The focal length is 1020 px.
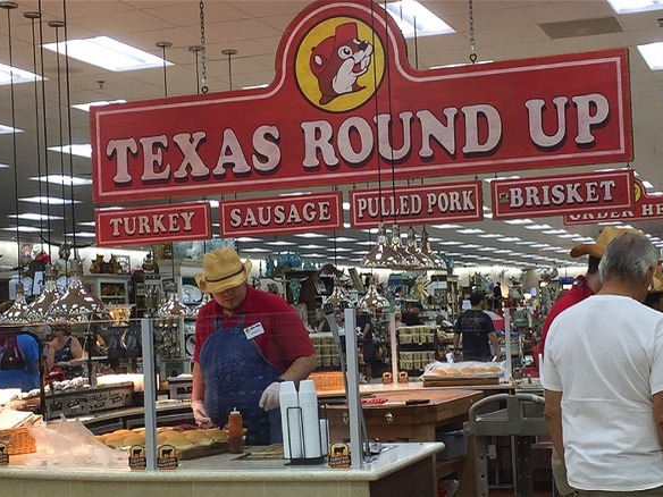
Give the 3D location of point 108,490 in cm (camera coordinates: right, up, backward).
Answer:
(-104, -114, -483)

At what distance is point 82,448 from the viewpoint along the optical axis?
17.6 ft

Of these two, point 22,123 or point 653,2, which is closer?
point 653,2

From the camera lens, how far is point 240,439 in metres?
4.99

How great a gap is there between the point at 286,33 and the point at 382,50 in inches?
25.3

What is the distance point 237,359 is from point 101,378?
257 centimetres

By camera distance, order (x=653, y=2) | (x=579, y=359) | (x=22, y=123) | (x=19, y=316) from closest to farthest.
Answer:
(x=579, y=359) < (x=19, y=316) < (x=653, y=2) < (x=22, y=123)

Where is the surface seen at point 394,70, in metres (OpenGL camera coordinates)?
(0.38, 1.07, -6.15)

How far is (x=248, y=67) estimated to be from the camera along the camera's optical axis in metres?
10.5

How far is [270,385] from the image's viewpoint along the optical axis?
4.98 meters

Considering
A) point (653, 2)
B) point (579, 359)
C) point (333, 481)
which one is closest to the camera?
point (579, 359)

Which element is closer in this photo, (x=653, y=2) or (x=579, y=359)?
(x=579, y=359)

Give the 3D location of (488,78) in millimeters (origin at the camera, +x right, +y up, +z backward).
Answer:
(925, 999, -5981)

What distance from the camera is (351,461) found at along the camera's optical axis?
4.41 m

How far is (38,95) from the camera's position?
11064 millimetres

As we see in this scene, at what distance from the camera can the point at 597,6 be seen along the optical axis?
8786mm

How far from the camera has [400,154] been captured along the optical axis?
20.4 feet

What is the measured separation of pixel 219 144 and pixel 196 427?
7.00 ft

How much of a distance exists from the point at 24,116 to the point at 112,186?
5.61 meters

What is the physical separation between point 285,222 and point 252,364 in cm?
404

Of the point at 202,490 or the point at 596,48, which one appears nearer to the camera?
the point at 202,490

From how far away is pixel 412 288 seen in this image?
23.5 metres

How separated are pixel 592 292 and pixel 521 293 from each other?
19775 millimetres
